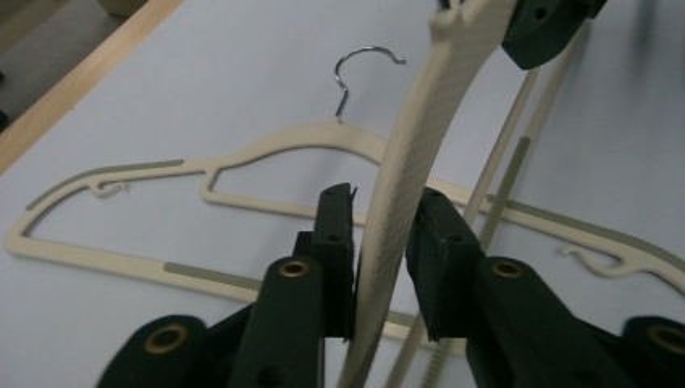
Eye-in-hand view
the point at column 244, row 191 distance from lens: 22.8 cm
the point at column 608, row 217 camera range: 17.6 cm
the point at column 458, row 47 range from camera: 6.5 cm
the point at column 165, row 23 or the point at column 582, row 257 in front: The point at column 582, row 257
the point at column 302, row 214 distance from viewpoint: 20.9 cm
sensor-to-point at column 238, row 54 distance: 30.5 cm
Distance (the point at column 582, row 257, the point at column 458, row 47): 15.0 cm
